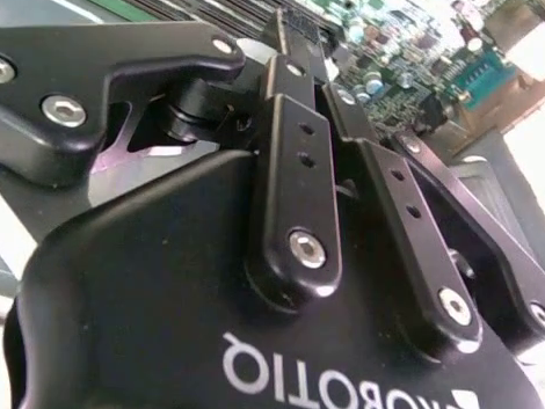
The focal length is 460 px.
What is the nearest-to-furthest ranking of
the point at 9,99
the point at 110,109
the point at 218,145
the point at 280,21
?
the point at 9,99, the point at 110,109, the point at 218,145, the point at 280,21

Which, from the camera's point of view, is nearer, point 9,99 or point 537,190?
point 9,99

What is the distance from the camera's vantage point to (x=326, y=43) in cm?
21.0

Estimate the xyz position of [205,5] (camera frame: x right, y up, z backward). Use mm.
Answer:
(-29, 88, -200)

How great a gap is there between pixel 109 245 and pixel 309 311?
0.093ft

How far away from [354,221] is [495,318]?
0.032 m

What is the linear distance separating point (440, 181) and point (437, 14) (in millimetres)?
134

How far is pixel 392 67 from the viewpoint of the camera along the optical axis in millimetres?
230

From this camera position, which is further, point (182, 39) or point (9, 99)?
point (182, 39)

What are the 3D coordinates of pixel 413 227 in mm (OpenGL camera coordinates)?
(24, -4, -82)

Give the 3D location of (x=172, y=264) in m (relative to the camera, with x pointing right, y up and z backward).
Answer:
(-0.013, -0.008, -0.059)

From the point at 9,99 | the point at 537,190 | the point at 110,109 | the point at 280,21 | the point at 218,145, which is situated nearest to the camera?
the point at 9,99

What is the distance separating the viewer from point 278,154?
0.080 m

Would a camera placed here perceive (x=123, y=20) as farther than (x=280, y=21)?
Yes

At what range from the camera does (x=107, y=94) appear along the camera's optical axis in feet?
0.252

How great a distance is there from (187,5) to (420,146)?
0.132m

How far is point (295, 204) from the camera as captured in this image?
7.2 cm

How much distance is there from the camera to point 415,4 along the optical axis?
0.674ft

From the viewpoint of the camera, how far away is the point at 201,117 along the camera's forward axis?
10.4 centimetres

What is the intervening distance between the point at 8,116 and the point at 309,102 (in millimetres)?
65

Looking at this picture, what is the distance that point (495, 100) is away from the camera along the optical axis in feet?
0.741

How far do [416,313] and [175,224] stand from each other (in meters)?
0.037

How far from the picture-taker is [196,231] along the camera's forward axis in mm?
65
